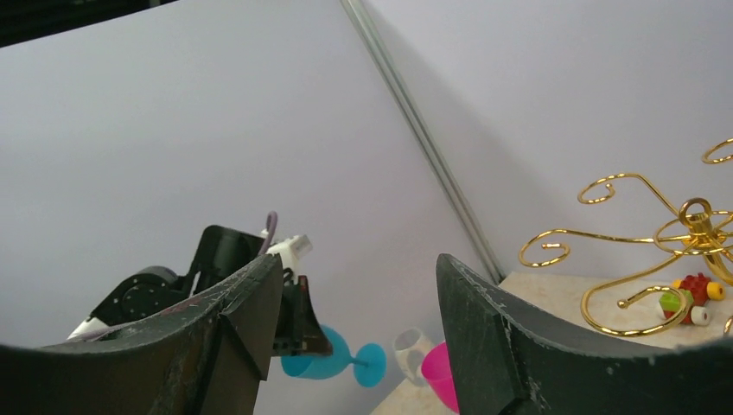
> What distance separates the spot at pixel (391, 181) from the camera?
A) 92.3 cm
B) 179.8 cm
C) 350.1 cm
A
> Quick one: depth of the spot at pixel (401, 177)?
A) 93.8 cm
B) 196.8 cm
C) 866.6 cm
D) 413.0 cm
A
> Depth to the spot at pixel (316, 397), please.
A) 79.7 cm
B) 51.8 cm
A
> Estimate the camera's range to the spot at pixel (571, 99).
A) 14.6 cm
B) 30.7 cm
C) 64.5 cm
C
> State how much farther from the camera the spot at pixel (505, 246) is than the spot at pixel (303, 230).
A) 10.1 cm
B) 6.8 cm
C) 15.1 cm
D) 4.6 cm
C
